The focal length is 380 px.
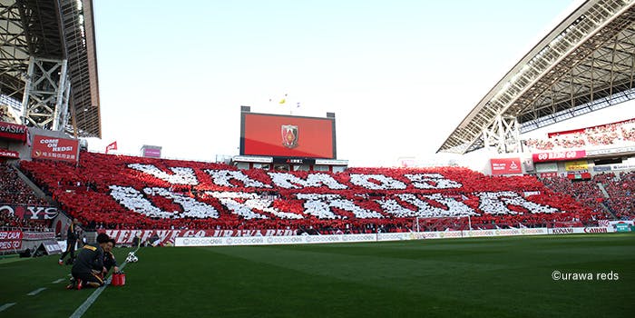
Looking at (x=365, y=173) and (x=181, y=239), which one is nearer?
(x=181, y=239)

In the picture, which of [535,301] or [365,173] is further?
[365,173]

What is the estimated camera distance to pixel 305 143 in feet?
159

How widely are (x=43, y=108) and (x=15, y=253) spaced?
963 inches

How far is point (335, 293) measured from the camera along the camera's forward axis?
22.9 ft

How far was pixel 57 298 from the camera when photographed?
23.0 ft

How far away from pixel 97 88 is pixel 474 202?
49322 mm

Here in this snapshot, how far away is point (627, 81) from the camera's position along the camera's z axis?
50.7m

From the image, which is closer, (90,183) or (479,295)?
(479,295)

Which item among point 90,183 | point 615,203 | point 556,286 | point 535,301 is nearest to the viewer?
point 535,301

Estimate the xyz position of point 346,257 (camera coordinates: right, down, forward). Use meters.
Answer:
(1.22, 4.07, 15.78)

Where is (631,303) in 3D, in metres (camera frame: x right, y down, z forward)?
(4.23, 1.95, 5.13)

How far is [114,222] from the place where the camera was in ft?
98.7

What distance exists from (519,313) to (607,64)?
56522mm

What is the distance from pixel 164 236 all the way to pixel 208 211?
7015 millimetres

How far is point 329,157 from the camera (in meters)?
49.7

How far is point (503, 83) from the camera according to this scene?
51094 millimetres

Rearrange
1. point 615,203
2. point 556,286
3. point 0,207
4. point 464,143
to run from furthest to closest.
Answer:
point 464,143
point 615,203
point 0,207
point 556,286

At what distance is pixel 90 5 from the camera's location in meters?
32.7

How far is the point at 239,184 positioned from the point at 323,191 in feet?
33.3

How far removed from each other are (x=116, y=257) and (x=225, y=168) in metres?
31.7

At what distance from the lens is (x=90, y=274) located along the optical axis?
26.6 ft

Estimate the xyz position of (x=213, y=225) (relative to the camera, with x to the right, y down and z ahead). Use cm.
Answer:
(-920, 591, 3378)
